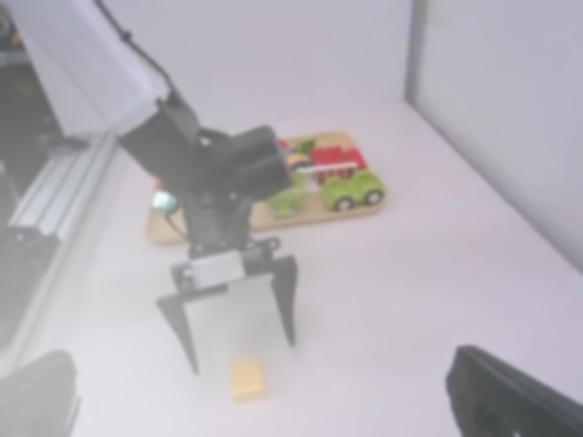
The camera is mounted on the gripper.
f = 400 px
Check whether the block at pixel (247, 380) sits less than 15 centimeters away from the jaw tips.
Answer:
no
